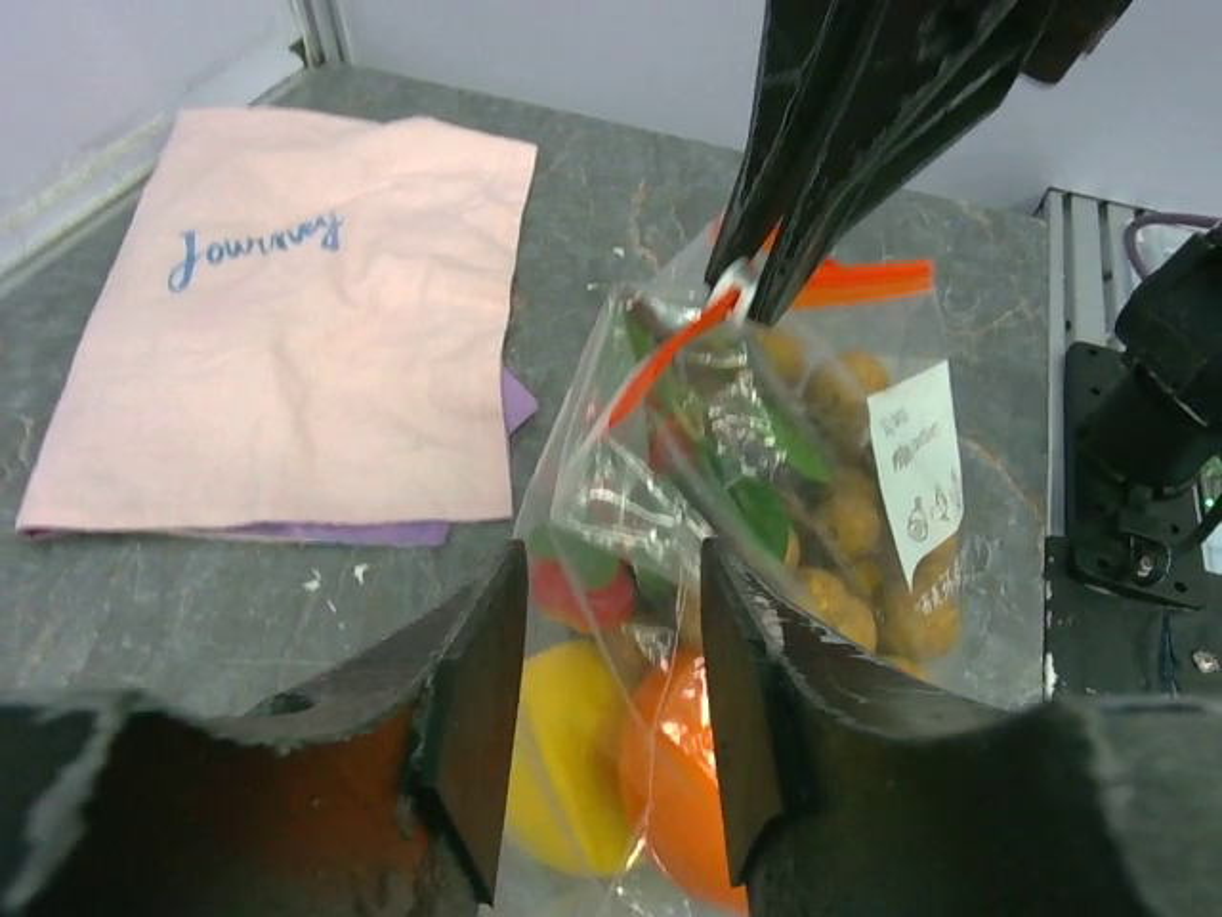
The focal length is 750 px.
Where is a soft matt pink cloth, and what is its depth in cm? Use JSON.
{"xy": [291, 352], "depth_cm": 46.1}
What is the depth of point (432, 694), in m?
0.078
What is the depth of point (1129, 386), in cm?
41.8
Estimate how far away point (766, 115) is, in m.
0.149
